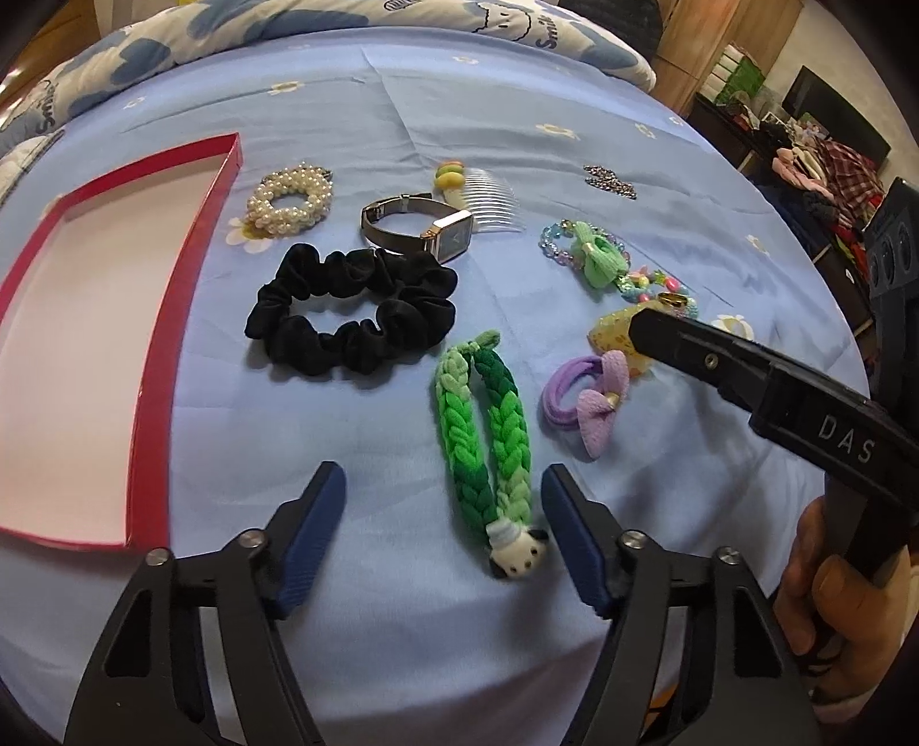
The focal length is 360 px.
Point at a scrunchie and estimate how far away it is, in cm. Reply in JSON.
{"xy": [416, 314], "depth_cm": 14.2}
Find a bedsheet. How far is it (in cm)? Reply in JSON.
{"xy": [406, 643], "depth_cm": 9.3}
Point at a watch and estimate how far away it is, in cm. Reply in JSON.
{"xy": [448, 237], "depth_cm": 17.8}
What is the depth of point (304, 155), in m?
0.22
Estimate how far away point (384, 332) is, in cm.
14.0
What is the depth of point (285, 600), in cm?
6.2
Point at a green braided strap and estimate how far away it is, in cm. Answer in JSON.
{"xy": [483, 506], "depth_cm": 11.2}
